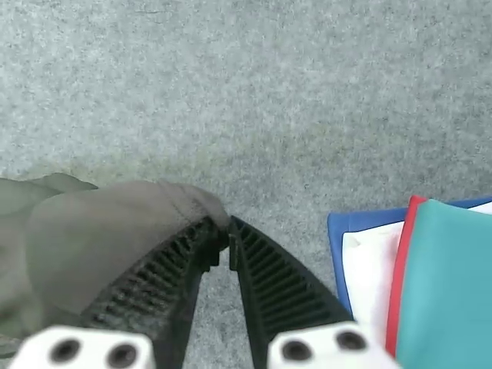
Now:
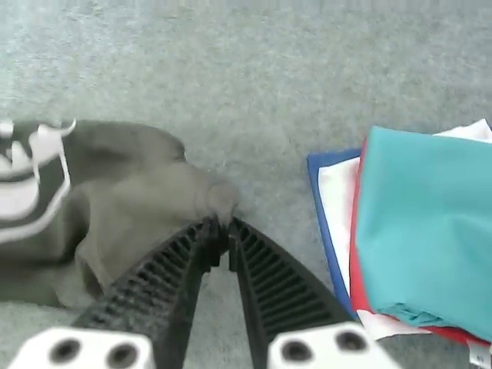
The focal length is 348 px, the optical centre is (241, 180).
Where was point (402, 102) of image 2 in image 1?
[457, 141]
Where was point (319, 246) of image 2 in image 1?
hidden
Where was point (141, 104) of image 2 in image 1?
[110, 131]
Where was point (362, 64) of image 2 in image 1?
[405, 86]
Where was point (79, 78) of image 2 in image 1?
[30, 94]
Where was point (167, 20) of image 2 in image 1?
[146, 15]
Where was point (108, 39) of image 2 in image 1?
[67, 40]
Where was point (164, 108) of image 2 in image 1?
[141, 138]
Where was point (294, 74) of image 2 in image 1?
[314, 96]
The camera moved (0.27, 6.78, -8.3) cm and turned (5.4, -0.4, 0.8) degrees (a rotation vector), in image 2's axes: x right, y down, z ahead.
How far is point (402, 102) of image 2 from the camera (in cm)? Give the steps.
In image 1: (457, 141)
Lens distortion: small
Without the rotation = (457, 141) rotated by (-5.4, 0.4, -0.8) degrees = (459, 171)
Shift in y = 171 - 102 = 69 px
Pixels from centre = 171 - 180 = -9 px
Depth = (focal length * move down - pixels from centre * move ahead) / shift = (348 * 6.78 - (-9) * (-8.3)) / 69 = (2359.44 - 74.7) / 69 = 2284.74 / 69 = 33.1 cm
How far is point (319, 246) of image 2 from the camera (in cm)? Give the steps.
In image 1: hidden, so can't triangulate
Depth by eye ~ 31.4 cm
